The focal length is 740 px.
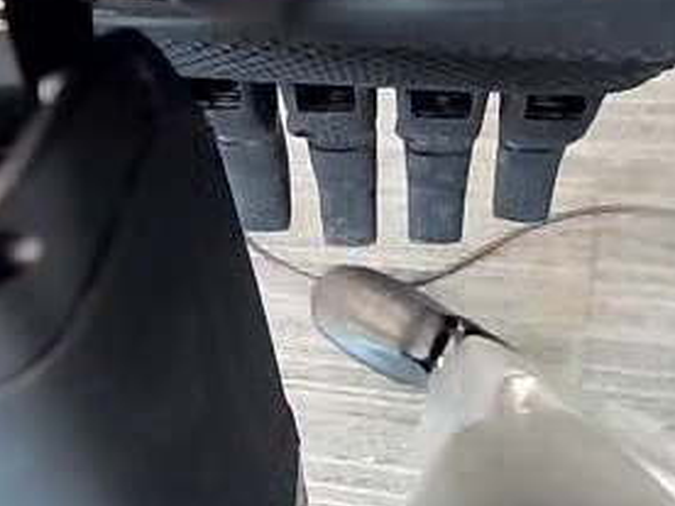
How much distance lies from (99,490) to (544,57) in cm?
6.1

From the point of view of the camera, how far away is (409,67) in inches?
3.42

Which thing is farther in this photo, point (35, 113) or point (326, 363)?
point (326, 363)

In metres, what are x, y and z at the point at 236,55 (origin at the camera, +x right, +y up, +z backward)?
(-0.012, 0.022, -0.083)

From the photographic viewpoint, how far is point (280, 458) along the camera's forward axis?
9.0cm

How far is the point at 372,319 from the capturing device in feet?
2.115

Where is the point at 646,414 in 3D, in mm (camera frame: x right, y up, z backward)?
(250, -130, -598)

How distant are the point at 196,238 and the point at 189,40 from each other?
0.077 ft

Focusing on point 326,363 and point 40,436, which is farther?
point 326,363

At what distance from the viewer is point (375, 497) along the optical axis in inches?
26.71

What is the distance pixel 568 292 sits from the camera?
0.632 metres

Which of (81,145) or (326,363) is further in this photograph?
(326,363)

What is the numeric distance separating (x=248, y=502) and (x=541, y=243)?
1.954ft

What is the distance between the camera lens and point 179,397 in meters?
0.067

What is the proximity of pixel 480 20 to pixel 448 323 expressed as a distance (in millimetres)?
583

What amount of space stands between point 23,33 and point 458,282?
2.069ft

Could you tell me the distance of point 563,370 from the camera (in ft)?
2.056

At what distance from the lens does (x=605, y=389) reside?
2.008 ft

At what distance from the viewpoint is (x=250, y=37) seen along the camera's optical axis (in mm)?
77

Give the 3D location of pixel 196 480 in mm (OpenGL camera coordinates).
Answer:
(-12, -20, -71)

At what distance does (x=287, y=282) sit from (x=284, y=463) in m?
0.643
